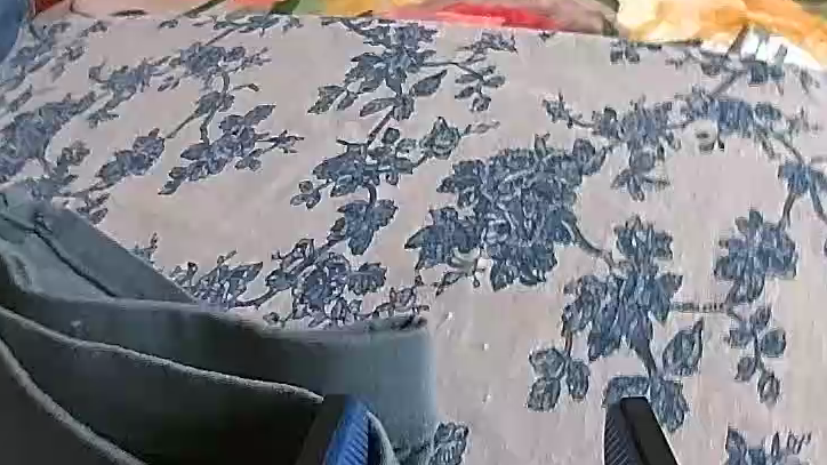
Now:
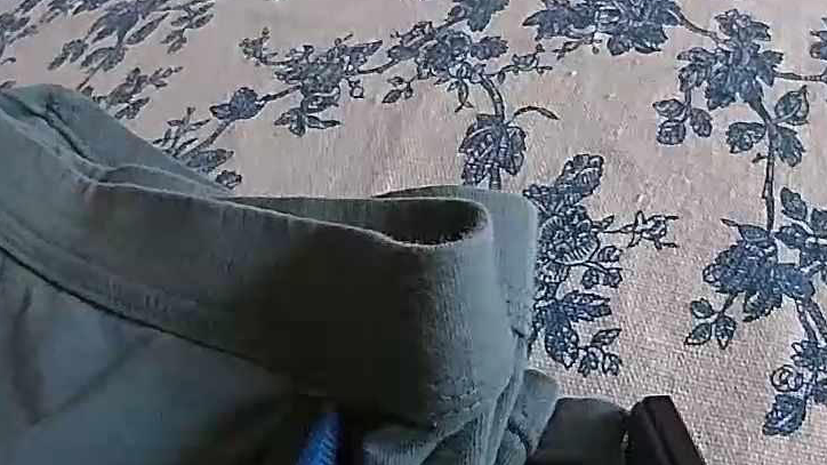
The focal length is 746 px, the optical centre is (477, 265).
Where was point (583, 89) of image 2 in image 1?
[458, 337]
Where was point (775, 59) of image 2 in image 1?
[672, 286]
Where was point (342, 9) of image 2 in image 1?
[228, 215]
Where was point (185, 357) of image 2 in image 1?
out of view
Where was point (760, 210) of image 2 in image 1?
out of view
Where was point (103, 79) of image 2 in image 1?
hidden
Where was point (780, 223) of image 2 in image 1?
out of view
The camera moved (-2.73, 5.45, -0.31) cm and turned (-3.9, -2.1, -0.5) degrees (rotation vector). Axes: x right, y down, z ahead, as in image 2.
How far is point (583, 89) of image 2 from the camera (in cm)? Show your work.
Match in image 1: (458, 337)
Lens distortion: small
Without the rotation = (458, 337) rotated by (3.9, 2.1, 0.5) degrees = (485, 286)
Disparity in y = 286 - 89 = 197 px
Pixels from centre = 286 - 265 = 21 px
Depth = (focal length * move down - pixels from centre * move ahead) / disparity = (746 * 5.45 - 21 * (-0.31)) / 197 = (4065.7 - (-6.51)) / 197 = 4072.21 / 197 = 20.7 cm
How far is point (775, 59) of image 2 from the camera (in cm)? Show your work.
Match in image 1: (672, 286)
Lens distortion: too large to triangulate
Depth ≈ 20.7 cm
